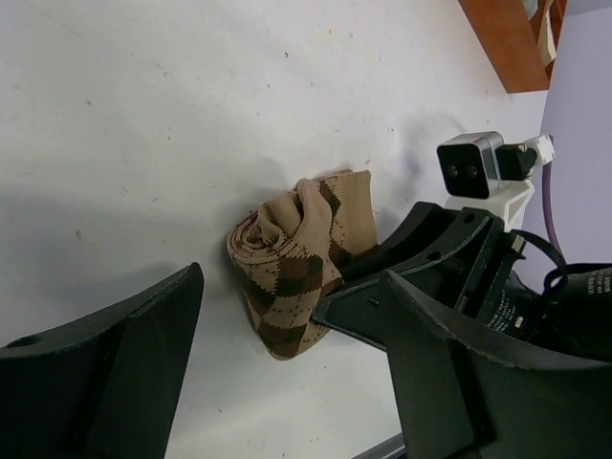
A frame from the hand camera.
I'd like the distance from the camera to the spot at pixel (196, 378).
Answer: 198 millimetres.
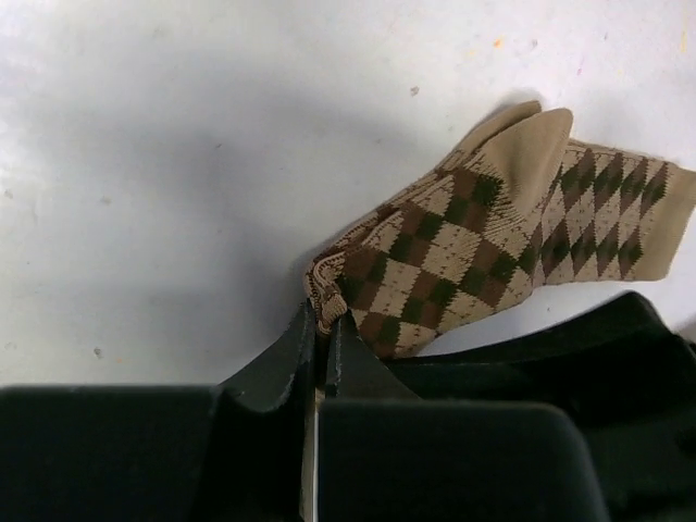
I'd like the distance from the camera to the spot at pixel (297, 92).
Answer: 138 millimetres.
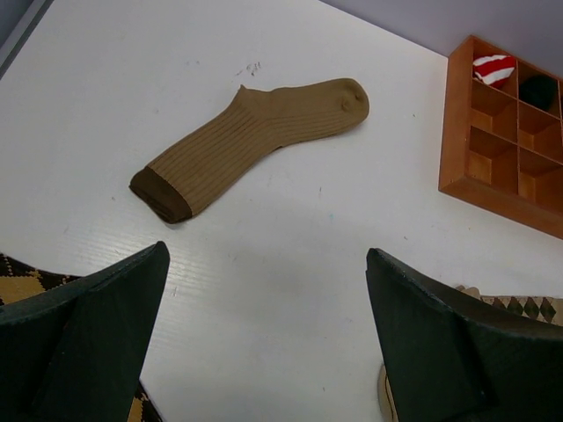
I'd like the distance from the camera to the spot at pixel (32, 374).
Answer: 69 millimetres.
